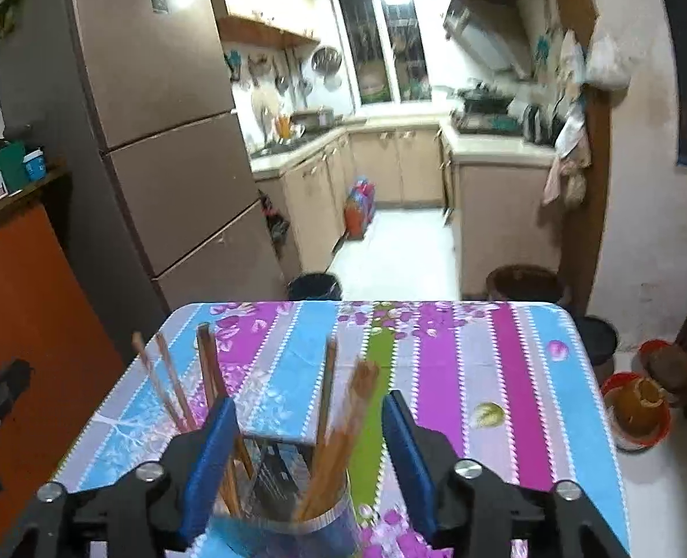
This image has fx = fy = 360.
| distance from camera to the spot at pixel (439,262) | 226cm |
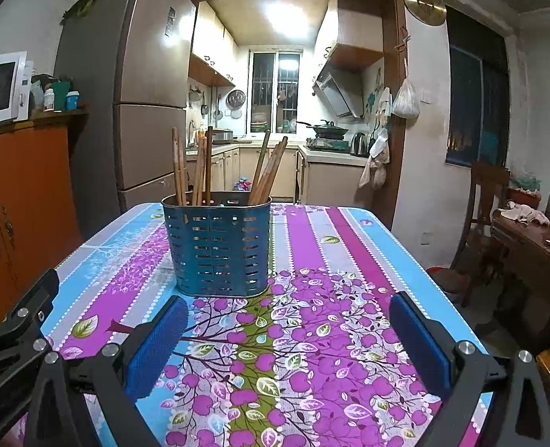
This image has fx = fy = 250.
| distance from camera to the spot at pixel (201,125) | 299cm |
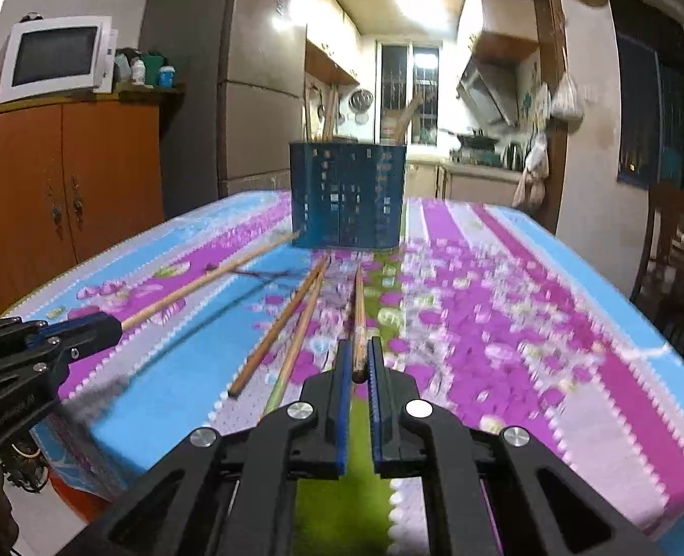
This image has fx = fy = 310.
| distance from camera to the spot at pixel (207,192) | 103cm |
